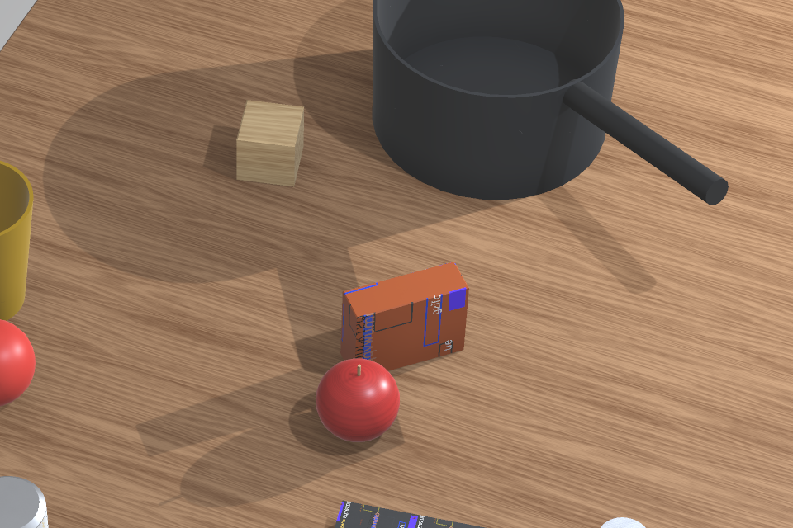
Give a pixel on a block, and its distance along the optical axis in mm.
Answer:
[270, 143], 2079 mm

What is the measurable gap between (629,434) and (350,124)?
0.385m

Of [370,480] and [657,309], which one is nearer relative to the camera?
[370,480]

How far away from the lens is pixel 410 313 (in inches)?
76.48

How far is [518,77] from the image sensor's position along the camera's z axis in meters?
2.204

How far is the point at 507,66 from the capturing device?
2213mm

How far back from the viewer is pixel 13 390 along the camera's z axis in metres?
1.915

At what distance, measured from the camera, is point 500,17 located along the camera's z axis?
222.2 cm

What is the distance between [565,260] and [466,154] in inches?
4.48

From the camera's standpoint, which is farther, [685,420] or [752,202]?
[752,202]

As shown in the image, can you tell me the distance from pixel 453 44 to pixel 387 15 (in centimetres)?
9.9

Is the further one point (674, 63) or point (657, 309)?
point (674, 63)

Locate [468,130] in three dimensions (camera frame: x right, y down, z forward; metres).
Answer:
(0.056, -0.104, 2.055)

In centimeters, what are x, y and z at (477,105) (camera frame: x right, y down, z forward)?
(6.3, -12.2, 203.3)

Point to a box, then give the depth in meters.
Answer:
(405, 318), 1.944 meters

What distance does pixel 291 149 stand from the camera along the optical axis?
2.080m

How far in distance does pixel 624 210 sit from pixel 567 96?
123mm

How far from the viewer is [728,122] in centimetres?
218.2

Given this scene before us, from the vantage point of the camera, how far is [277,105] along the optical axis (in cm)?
210.8
